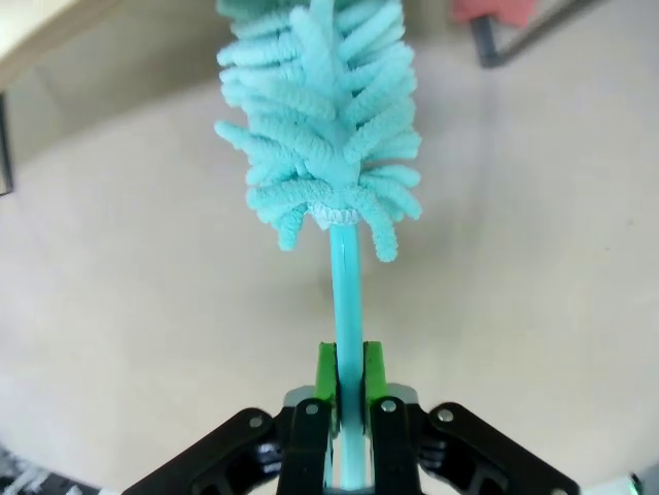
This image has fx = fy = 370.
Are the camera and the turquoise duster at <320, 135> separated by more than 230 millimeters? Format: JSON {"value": false}
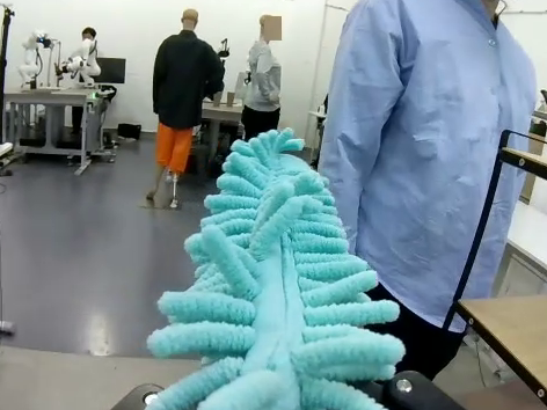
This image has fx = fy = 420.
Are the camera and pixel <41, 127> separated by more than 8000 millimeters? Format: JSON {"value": false}
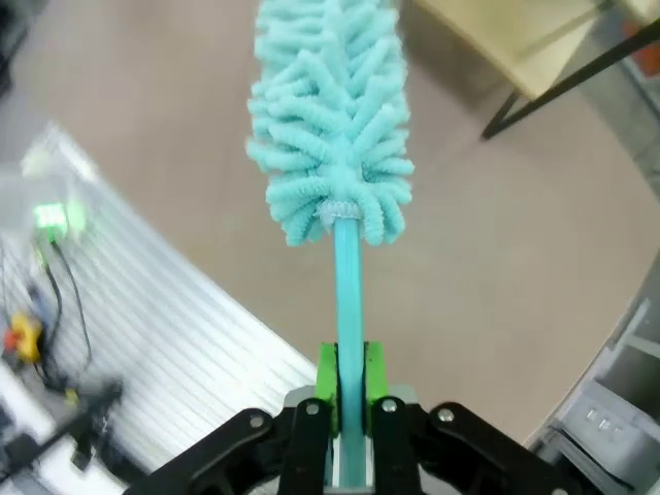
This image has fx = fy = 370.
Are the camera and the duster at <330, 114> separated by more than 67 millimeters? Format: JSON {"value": true}
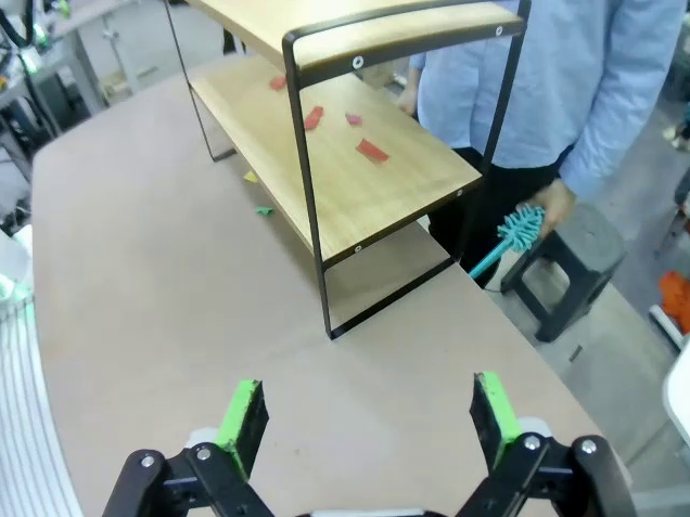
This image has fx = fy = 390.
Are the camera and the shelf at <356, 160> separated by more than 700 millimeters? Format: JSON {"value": false}
